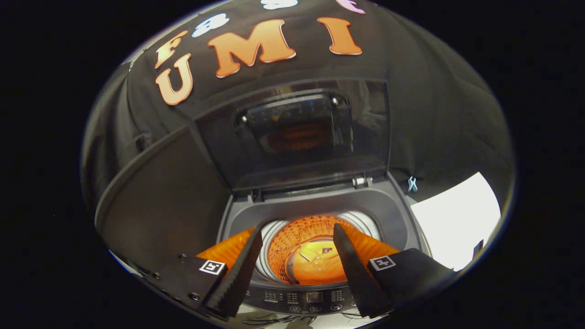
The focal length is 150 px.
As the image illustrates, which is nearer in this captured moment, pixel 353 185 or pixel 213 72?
pixel 353 185

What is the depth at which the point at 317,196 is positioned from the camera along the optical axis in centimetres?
31.4

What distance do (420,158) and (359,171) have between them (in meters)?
0.984

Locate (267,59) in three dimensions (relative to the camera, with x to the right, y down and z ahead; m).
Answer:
(-0.129, -0.547, 0.469)

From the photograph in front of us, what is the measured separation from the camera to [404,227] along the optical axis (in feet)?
0.631

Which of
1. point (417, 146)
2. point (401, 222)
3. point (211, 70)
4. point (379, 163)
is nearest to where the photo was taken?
point (401, 222)

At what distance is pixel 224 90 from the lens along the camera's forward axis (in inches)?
21.58

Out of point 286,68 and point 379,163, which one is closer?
point 379,163

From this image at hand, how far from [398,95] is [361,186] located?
2.338 ft

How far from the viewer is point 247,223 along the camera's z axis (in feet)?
1.042

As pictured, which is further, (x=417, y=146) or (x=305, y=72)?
(x=417, y=146)

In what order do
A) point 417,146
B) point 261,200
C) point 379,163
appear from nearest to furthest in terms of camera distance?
point 379,163
point 261,200
point 417,146

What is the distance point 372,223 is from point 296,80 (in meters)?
0.674

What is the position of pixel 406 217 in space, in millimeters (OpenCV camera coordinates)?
(208, 111, 201)

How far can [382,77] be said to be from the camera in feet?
1.694

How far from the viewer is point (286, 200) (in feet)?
1.048

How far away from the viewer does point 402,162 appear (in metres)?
0.863

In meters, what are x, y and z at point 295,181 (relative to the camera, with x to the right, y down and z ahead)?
(-0.002, 0.037, 0.327)

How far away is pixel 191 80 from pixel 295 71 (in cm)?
54.2

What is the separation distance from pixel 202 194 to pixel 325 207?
28.6 centimetres

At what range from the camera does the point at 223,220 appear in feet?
0.943

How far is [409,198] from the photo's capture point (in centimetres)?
98.4

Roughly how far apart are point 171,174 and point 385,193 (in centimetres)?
42.9
